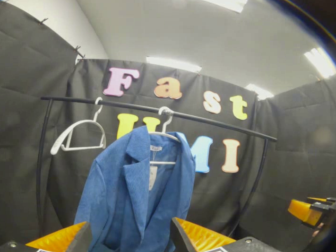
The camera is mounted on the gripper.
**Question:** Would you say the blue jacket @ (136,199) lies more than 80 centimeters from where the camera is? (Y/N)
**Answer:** N

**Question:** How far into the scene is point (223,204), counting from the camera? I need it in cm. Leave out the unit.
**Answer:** 119.2

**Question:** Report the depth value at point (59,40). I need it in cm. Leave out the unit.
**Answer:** 91.6

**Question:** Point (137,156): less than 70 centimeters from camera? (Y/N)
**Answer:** Y

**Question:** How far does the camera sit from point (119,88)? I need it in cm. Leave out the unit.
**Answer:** 127.0

